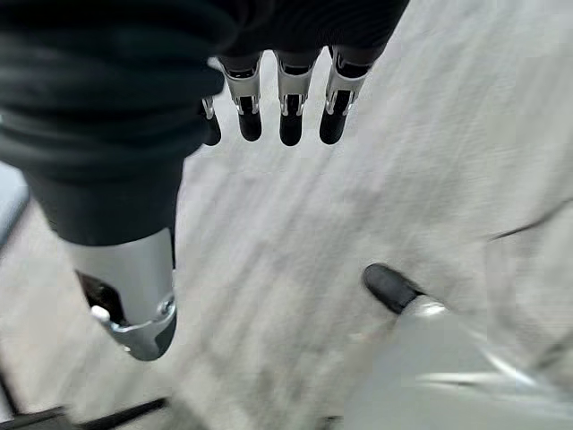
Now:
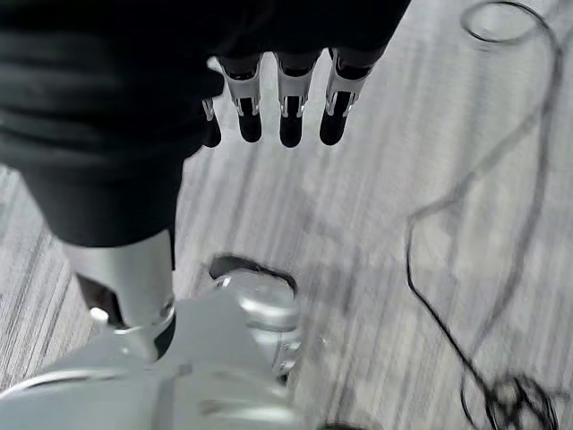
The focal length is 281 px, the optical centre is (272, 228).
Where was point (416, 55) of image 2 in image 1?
[542, 86]
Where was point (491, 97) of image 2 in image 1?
out of view
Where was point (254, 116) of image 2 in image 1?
on the gripper
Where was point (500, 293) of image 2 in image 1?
out of view
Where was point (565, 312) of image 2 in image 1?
out of view
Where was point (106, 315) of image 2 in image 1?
on the gripper
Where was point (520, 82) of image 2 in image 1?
out of view
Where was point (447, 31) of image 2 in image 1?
out of view
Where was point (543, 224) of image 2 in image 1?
out of view
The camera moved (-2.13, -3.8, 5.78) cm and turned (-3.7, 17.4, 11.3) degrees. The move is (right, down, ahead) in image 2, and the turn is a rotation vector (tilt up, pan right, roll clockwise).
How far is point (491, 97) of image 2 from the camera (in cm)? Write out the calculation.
In image 1: out of view, so can't triangulate
Estimated depth ≈ 53.9 cm
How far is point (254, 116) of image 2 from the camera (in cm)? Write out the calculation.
In image 1: it moves with the camera, so can't triangulate
Estimated depth ≈ 17.2 cm
